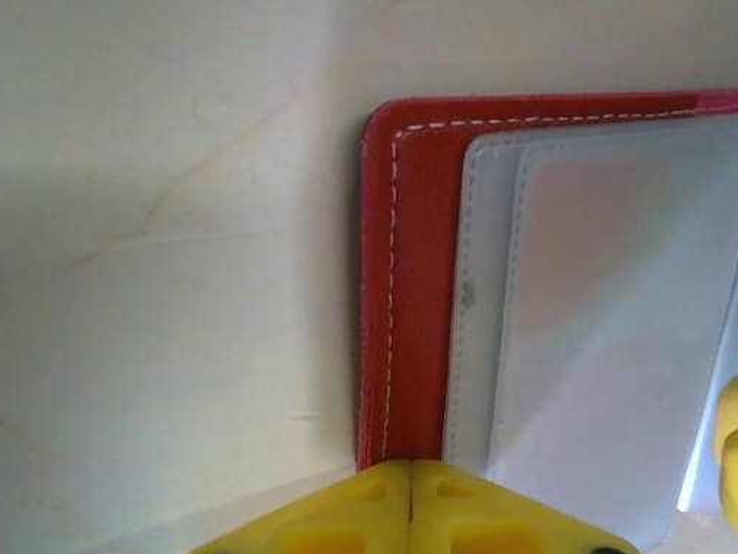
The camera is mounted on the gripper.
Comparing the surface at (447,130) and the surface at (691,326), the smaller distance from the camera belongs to the surface at (447,130).
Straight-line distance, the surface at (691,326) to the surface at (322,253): 80 mm.
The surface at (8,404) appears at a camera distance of 65 mm.
